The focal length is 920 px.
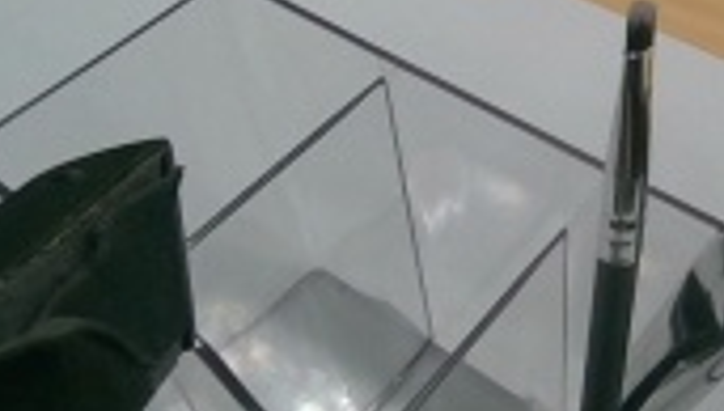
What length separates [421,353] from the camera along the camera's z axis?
24.1 cm

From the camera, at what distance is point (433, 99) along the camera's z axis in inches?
6.48

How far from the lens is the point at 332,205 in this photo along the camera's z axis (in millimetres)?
181

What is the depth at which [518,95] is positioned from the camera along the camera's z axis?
0.987 ft

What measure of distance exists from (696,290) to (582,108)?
0.172 m

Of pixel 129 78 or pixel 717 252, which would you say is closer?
pixel 717 252

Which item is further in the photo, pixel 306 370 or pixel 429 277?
pixel 306 370

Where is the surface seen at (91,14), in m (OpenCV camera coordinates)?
(-0.097, -0.071, 0.357)

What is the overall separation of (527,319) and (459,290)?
47 mm

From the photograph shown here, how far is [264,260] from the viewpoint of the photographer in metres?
0.175

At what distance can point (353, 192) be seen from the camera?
0.184 metres

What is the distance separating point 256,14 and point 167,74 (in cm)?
2.1

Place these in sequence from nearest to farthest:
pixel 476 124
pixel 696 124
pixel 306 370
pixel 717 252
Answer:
pixel 717 252
pixel 476 124
pixel 306 370
pixel 696 124

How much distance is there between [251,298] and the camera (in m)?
0.180

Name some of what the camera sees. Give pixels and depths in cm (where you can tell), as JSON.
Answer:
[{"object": "clear organizer", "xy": [285, 239]}, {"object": "slim black-handled brush", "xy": [607, 324], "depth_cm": 12.3}]

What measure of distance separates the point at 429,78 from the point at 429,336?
9.8 centimetres

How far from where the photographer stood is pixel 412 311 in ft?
0.769

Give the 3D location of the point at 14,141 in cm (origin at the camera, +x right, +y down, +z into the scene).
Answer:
(-5.8, -1.1, 17.2)
